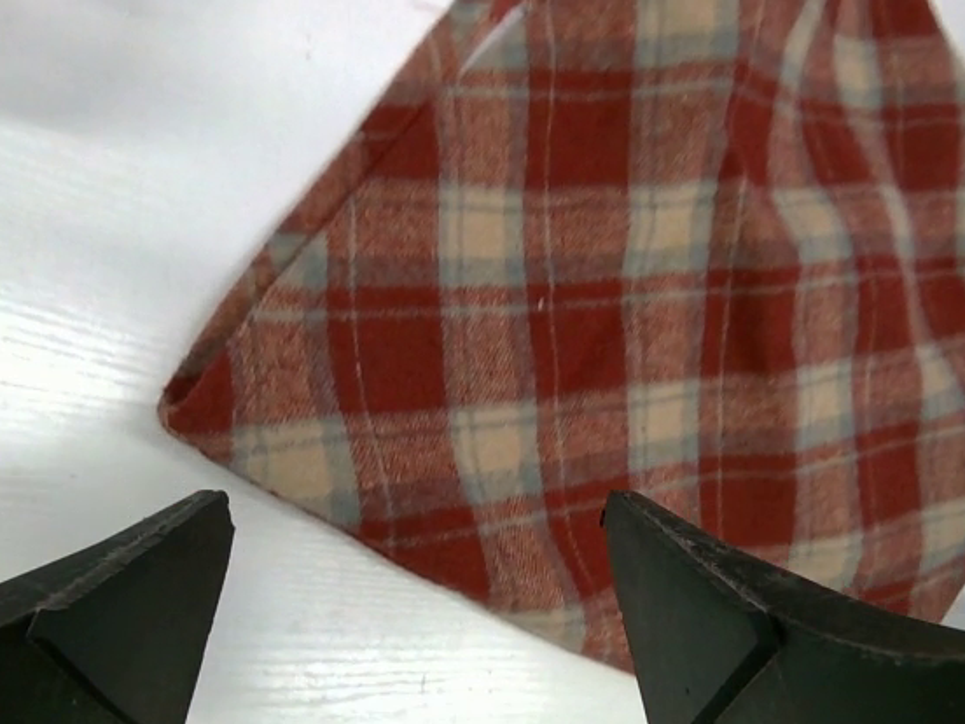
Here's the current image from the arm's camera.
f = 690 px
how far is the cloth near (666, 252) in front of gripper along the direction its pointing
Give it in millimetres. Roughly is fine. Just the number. 182
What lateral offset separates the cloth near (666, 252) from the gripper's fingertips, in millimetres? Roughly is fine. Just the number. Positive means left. -110
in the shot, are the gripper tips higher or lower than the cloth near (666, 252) lower
